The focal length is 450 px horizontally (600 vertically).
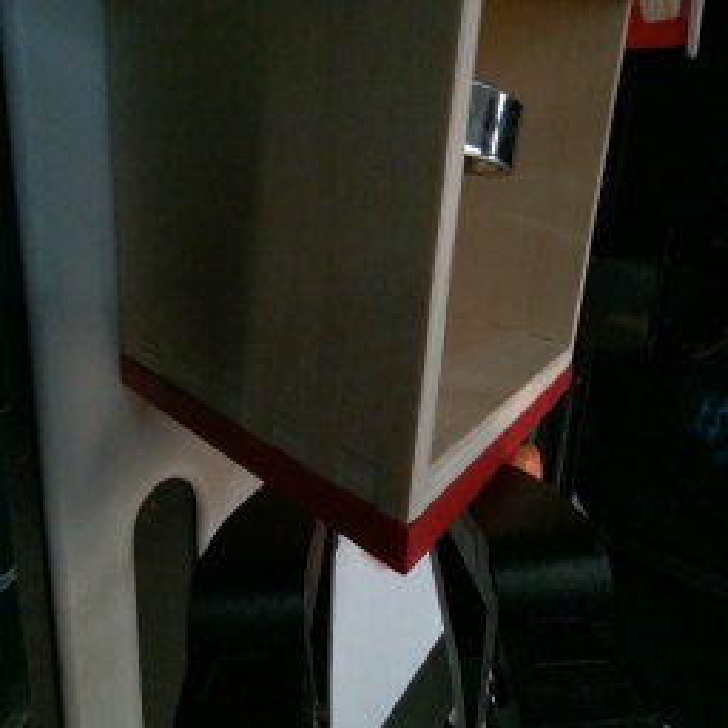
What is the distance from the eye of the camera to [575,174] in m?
0.131

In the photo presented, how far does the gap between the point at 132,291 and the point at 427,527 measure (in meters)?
0.080

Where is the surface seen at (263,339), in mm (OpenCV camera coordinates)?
(-18, -3, 80)

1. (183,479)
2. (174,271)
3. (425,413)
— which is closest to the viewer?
(425,413)

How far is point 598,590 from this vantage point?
0.072 meters

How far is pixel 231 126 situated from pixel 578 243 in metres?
0.103

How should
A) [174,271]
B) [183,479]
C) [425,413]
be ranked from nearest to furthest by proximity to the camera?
[425,413], [174,271], [183,479]

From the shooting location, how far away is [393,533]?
67 millimetres

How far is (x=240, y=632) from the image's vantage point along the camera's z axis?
2.74 inches

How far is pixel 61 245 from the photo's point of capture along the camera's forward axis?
0.322 feet

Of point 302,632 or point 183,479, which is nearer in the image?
point 302,632

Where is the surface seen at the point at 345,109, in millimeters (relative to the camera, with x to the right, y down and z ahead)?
(-3, -28, 64)

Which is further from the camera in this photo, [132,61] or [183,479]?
[183,479]

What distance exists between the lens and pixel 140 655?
0.435ft

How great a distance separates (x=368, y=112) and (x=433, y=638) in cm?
33.9

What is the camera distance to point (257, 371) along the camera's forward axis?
0.082 metres

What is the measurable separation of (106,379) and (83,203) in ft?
0.105

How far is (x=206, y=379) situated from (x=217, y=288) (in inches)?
0.59

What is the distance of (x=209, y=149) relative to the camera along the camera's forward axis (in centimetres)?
8.3

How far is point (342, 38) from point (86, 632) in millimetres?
125

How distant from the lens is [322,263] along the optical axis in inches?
2.75

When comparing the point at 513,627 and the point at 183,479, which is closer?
the point at 513,627

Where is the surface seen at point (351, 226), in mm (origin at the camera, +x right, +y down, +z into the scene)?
(-2, -15, 66)
